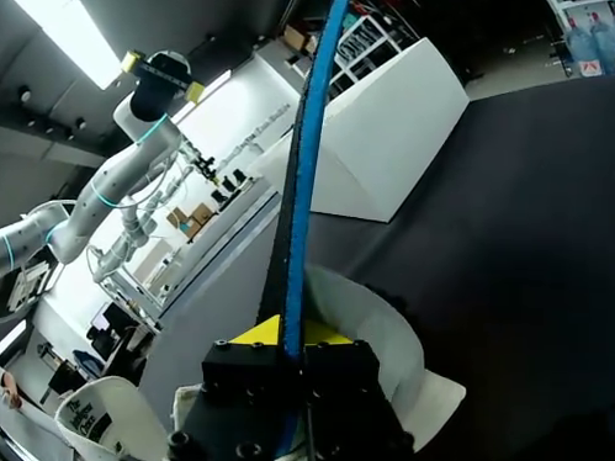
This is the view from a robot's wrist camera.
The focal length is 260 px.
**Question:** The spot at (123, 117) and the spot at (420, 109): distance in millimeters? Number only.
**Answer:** 556

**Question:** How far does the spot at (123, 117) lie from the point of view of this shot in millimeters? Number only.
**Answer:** 403

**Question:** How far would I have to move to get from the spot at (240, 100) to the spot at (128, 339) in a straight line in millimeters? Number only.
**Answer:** 4228

